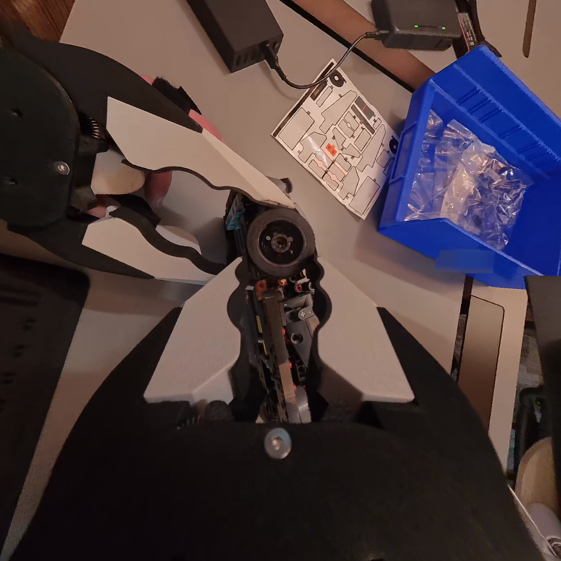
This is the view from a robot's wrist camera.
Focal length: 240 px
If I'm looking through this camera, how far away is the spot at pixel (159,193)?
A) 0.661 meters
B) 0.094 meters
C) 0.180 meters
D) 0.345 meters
C)
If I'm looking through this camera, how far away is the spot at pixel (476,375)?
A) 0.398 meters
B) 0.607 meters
A)
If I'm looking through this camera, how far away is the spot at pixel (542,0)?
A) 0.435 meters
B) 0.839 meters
A)
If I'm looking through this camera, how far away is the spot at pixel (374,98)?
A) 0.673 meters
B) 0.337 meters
B)
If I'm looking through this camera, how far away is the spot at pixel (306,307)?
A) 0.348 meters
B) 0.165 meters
B)
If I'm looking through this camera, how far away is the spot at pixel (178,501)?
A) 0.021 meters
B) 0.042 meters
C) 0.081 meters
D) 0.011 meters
B)
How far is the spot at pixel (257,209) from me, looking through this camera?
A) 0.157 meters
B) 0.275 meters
A)
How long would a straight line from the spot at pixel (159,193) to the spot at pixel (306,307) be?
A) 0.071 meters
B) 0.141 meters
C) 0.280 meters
B)
